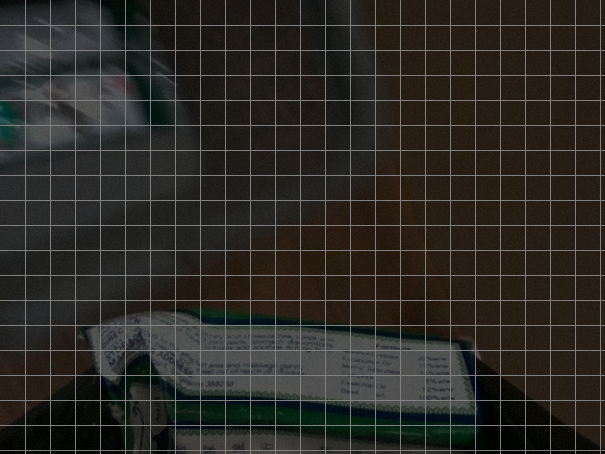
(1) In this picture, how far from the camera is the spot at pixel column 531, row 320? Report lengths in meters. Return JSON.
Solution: {"answer_m": 0.635}
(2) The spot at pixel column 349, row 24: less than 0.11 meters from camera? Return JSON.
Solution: {"answer": false}
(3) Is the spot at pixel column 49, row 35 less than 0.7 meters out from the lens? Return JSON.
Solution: {"answer": true}
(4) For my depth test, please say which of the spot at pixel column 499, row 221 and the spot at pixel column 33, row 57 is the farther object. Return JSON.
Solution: {"answer": "spot at pixel column 499, row 221"}
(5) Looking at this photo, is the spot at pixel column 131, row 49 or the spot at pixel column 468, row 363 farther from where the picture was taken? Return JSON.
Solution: {"answer": "spot at pixel column 131, row 49"}
